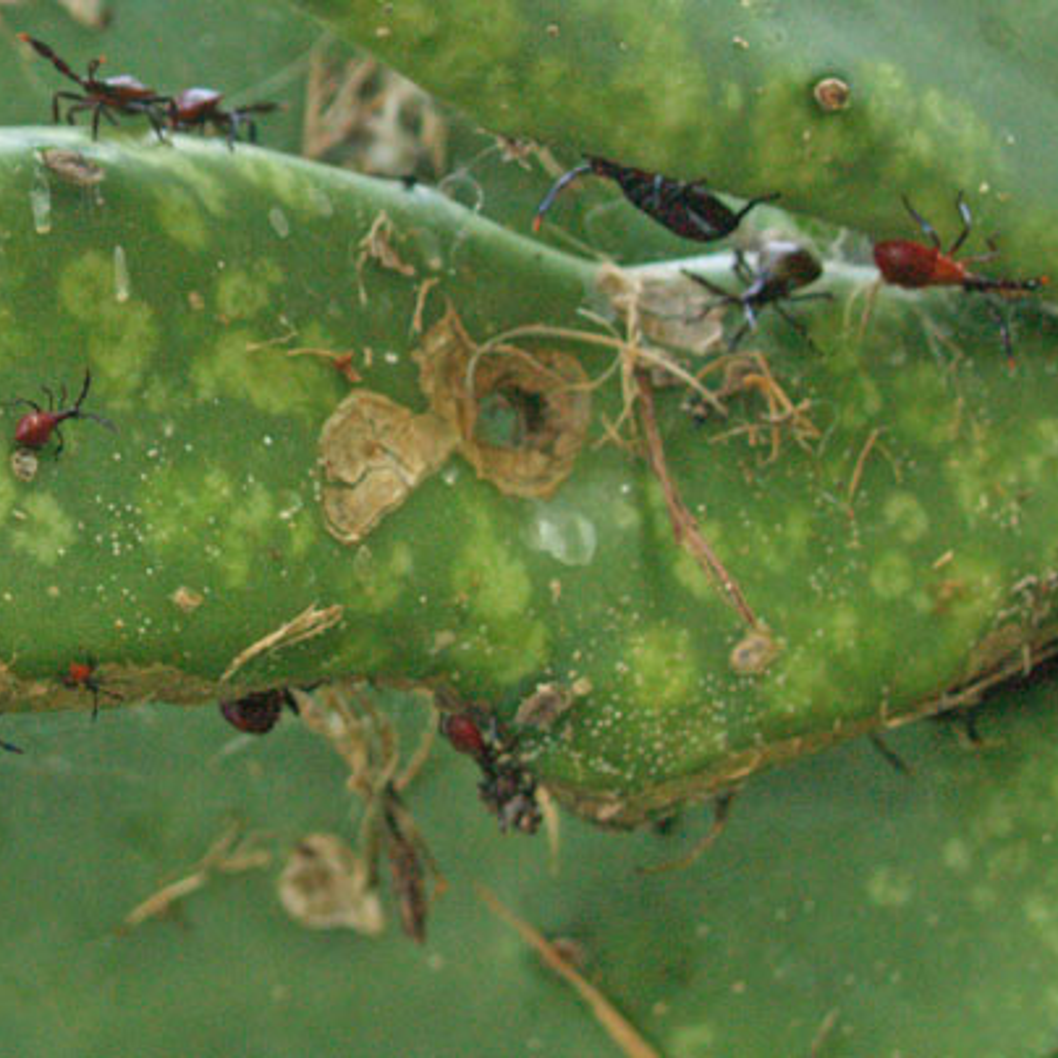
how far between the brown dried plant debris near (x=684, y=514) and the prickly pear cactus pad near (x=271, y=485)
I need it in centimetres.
3.5
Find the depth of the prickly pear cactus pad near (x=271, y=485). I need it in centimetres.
20.0
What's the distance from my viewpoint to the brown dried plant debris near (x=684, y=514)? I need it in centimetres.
21.9
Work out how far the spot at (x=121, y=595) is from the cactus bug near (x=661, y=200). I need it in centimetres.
5.3
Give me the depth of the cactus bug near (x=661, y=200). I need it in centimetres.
21.8
